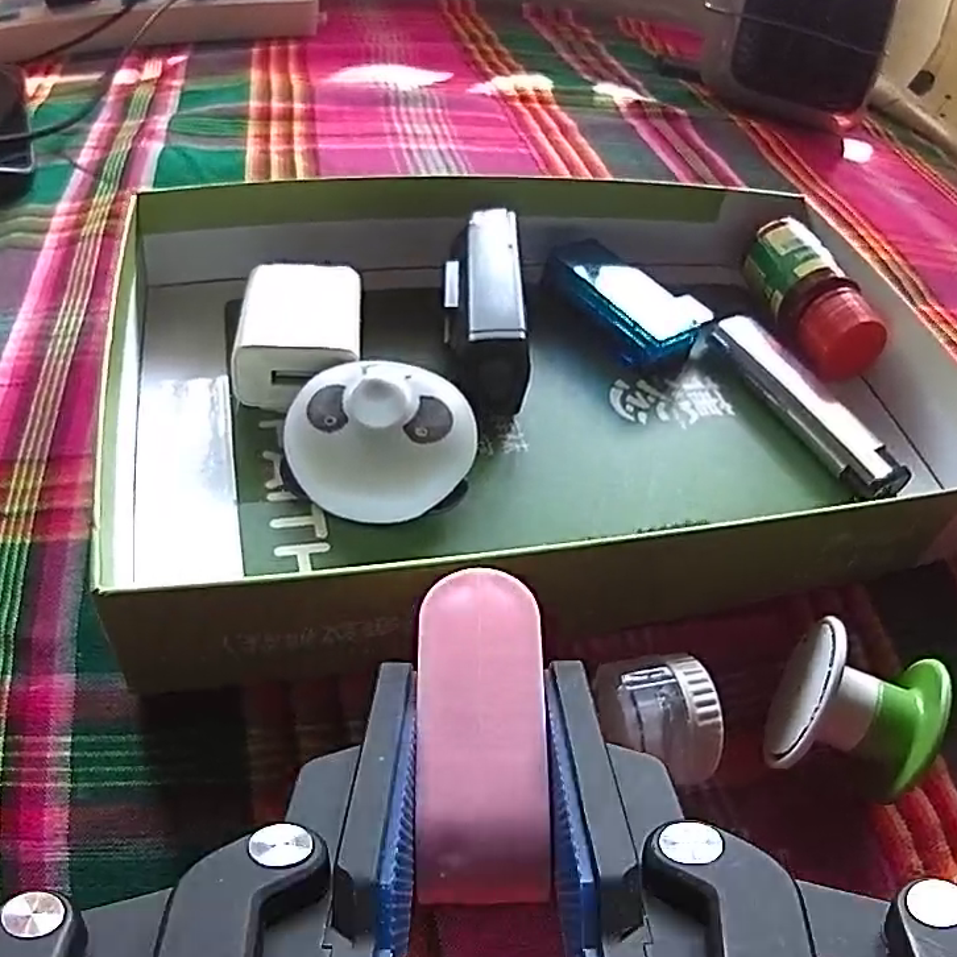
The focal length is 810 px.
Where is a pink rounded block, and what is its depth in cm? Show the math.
Pixel: (477, 626)
Edges: (417, 736), (545, 736)
Apparent size = 545 - 417 = 128 px
Physical size ≈ 1.7 cm
Depth = focal length * physical size / apparent size = 810 * 1.7 / 128 = 10.8 cm
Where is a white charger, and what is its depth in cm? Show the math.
Pixel: (294, 310)
Edges: (236, 335), (358, 339)
Apparent size = sqrt((358 - 236)^2 + (339 - 335)^2) = 122 px
Physical size ≈ 3.2 cm
Depth = focal length * physical size / apparent size = 810 * 3.2 / 122 = 21.2 cm
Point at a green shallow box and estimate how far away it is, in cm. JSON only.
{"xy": [632, 494], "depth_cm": 21.0}
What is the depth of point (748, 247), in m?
0.276
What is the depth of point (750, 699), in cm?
17.5
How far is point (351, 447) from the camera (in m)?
0.185
